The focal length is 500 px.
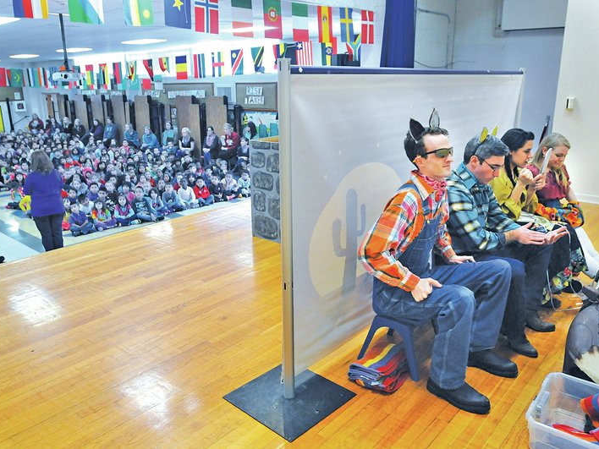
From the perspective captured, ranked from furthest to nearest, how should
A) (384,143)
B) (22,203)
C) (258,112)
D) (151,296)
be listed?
(258,112) > (22,203) > (151,296) > (384,143)

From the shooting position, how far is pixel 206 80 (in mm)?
13565

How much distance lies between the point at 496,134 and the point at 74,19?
3477mm

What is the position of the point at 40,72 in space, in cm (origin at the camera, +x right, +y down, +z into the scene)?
(-874, -513, 1661)

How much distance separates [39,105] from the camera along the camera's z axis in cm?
2085

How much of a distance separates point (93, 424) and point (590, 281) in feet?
11.0

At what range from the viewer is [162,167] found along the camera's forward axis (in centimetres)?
1044

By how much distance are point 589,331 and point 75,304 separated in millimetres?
2961

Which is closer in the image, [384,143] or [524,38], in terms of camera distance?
[384,143]

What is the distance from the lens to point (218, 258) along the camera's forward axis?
4.15m

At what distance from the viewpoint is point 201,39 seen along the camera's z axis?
11051 millimetres

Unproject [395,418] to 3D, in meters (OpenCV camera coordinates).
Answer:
(0.41, 0.83, 2.16)

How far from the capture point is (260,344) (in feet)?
9.17

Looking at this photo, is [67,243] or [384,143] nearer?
[384,143]

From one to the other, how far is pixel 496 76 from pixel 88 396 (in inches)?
132

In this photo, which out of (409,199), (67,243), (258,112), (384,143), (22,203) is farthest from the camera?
(258,112)

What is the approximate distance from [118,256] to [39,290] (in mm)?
781

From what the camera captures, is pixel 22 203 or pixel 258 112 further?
pixel 258 112

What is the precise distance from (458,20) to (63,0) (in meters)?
5.75

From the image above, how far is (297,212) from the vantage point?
2065 mm

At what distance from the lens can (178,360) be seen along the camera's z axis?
264 cm

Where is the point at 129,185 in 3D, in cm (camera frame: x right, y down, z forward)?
(-285, -65, 827)

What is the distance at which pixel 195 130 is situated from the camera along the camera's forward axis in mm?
13082
